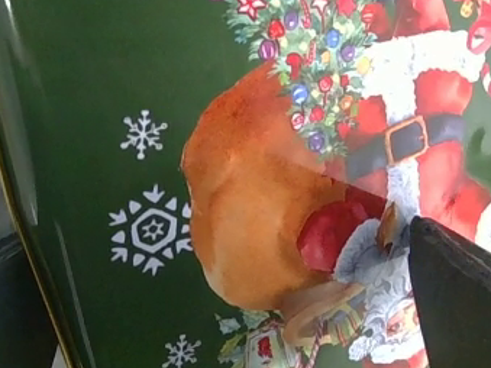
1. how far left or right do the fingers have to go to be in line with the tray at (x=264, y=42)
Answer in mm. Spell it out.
Five millimetres right
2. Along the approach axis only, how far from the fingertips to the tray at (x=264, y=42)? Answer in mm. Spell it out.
Fourteen millimetres
